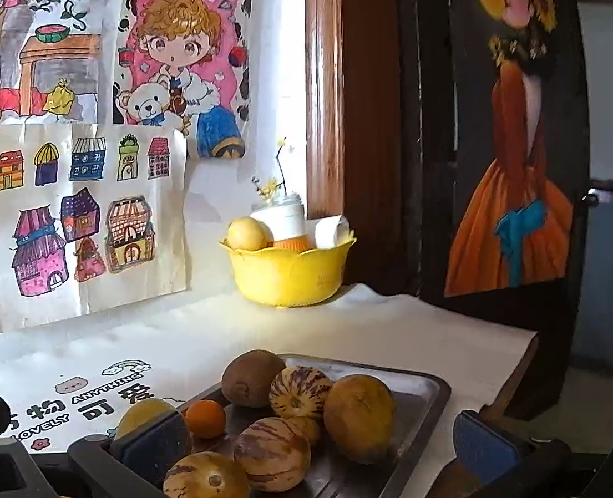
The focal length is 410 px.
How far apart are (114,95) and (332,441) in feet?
1.710

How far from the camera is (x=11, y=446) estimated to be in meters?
0.065

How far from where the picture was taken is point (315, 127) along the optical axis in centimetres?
71.2

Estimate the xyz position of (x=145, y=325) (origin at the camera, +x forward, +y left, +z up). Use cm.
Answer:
(55.2, 23.0, -10.3)

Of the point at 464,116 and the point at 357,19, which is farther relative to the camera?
the point at 464,116

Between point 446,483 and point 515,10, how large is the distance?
1219 mm

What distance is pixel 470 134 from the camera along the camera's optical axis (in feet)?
2.997

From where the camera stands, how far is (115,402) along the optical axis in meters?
0.348

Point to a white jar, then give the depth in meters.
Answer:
(284, 218), 0.607 meters

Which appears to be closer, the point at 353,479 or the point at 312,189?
the point at 353,479

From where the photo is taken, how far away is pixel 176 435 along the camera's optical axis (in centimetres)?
10.6

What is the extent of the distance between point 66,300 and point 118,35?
15.05 inches

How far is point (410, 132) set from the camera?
843 mm

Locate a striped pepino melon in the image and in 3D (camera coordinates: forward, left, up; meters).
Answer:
(301,392), at (0.299, 0.004, -0.108)

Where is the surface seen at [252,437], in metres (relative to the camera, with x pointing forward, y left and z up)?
(0.231, 0.034, -0.113)

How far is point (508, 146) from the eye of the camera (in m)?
0.979

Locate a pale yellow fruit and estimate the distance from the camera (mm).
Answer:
[248,234], 572 mm

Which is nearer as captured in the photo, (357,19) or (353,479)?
(353,479)

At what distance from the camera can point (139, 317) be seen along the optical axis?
0.576 meters

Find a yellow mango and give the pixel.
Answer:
(143, 415)

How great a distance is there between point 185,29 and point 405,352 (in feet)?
1.914
